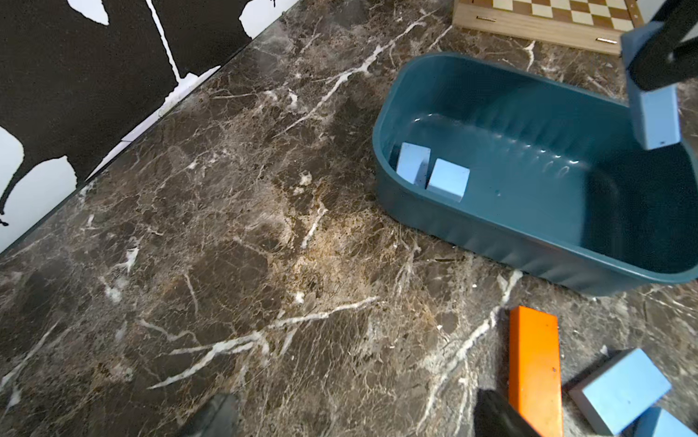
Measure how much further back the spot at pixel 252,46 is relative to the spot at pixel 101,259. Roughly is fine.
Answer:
6 inches
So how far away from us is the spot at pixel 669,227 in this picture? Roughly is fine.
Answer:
9 inches
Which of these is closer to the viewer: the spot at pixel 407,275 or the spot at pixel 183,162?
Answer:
the spot at pixel 407,275
